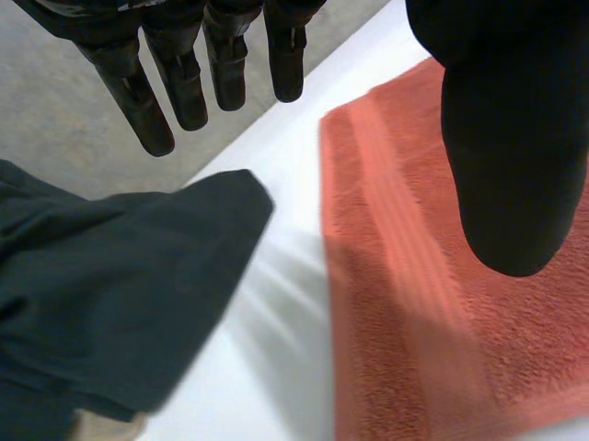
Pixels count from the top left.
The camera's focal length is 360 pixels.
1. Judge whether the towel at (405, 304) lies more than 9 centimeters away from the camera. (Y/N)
Y
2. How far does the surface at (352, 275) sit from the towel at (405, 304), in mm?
46 millimeters
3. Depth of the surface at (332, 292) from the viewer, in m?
0.237 meters
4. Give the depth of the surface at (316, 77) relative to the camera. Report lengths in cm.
66.7 centimeters
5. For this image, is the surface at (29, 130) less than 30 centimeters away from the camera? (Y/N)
N
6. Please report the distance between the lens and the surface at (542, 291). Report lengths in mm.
164 millimeters
